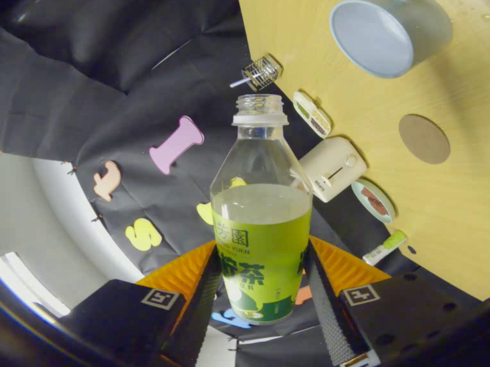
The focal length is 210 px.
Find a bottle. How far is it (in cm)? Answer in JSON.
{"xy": [261, 187], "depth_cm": 10.3}
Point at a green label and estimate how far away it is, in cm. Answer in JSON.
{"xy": [261, 249], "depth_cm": 9.9}
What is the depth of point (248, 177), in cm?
10.5
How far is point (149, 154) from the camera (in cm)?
87.8
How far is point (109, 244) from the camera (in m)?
1.066
